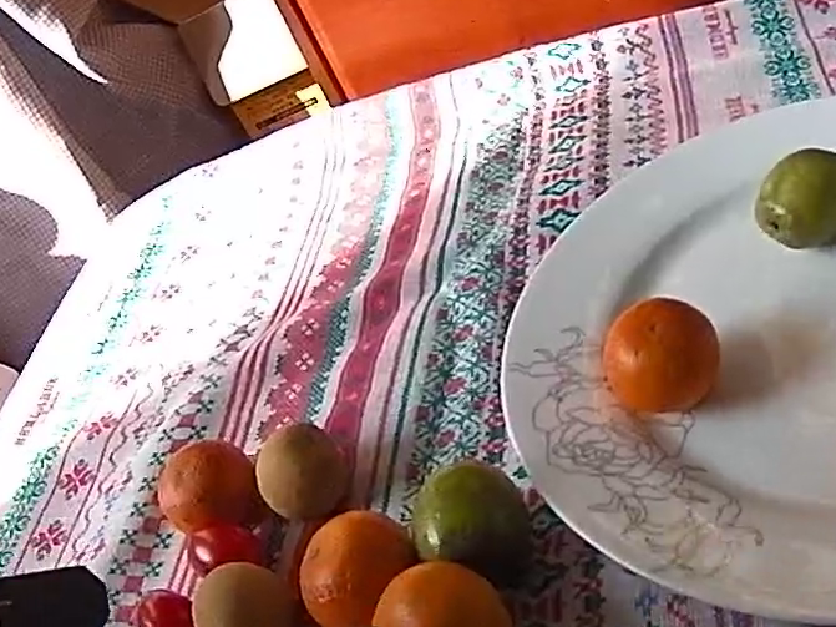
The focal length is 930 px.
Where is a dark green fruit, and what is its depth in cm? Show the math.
Position in the image: (470, 515)
Opposite edges: (415, 499), (531, 537)
Span in pixels = √((531 − 415)² + (537 − 499)²) = 122 px
Actual span ≈ 3.0 cm
Distance = focal length × actual span / span in pixels = 930 × 3.0 / 122 = 22.9 cm
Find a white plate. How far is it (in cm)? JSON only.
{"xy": [781, 502], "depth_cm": 20.8}
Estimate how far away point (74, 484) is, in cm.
33.7
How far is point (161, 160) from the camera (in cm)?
61.9
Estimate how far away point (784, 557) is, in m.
0.191
